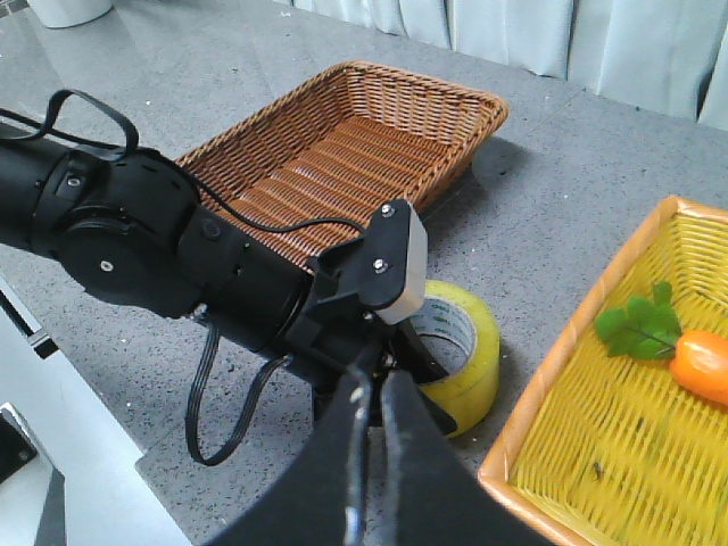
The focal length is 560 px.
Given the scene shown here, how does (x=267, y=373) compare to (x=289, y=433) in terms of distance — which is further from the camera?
(x=289, y=433)

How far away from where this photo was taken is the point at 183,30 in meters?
0.988

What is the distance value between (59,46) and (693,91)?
1.010 metres

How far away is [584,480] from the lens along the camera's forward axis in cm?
34.2

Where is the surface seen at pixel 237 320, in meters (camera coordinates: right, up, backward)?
(-0.068, -0.031, -0.291)

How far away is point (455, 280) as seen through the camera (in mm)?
490

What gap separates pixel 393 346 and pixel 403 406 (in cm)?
24.9

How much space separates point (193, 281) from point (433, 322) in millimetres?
213

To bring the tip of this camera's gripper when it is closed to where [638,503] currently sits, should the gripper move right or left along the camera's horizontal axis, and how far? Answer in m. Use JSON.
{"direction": "right", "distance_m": 0.159}

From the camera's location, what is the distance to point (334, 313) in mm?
294

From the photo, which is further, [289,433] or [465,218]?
[465,218]

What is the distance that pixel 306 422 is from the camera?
1.343 feet

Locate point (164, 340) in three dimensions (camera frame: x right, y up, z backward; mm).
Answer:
(-176, -69, -484)

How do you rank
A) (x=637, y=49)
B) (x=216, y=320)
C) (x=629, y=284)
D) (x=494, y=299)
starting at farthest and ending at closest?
(x=637, y=49) > (x=494, y=299) > (x=629, y=284) > (x=216, y=320)

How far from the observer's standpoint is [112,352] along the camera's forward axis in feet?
1.580

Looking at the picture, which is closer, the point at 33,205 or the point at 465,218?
the point at 33,205

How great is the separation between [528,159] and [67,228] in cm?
46.9

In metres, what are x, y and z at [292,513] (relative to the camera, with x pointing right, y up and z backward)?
(-0.009, -0.031, -0.068)

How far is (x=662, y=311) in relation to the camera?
1.232 feet

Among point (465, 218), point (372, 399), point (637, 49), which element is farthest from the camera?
point (637, 49)

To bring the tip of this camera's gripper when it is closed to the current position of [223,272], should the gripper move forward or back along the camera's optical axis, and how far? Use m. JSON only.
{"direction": "forward", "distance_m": 0.162}

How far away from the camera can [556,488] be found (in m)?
0.328

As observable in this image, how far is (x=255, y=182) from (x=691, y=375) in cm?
44.6

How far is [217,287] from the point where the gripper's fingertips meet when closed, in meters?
0.180

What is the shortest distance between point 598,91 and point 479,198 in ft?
0.760

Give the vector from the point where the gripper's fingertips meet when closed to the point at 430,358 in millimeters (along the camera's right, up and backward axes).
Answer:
(41, -33, -253)

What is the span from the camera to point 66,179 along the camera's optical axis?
0.832ft
